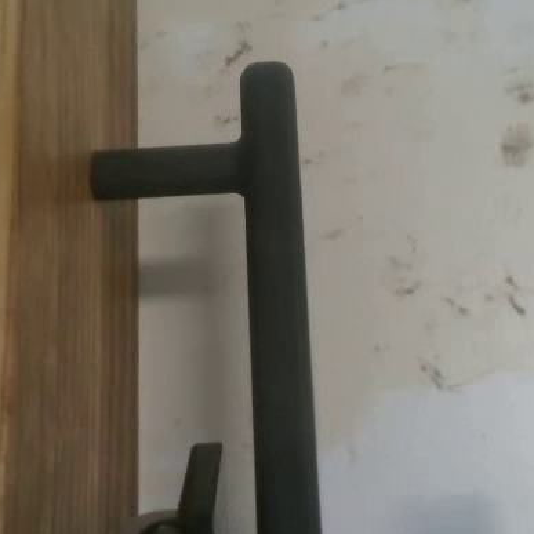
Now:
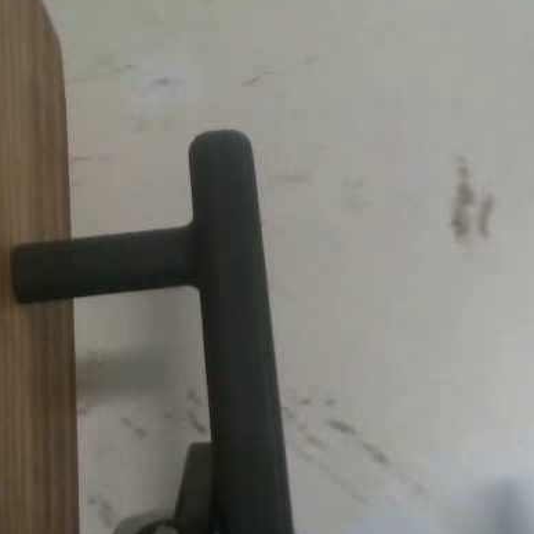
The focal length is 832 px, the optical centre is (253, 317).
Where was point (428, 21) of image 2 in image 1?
out of view
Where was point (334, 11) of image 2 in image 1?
out of view
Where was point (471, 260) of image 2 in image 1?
out of view
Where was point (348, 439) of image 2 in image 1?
out of view
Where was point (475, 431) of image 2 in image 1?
out of view
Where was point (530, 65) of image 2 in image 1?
out of view
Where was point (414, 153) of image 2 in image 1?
out of view
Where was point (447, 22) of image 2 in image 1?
out of view
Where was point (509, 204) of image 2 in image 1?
out of view
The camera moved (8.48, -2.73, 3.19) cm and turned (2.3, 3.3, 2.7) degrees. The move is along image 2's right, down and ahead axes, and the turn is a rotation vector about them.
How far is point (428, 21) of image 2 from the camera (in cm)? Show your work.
Match in image 1: out of view, so can't triangulate
Estimated depth ≈ 28.0 cm
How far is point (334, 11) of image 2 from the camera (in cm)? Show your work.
Match in image 1: out of view, so can't triangulate
Estimated depth ≈ 28.3 cm
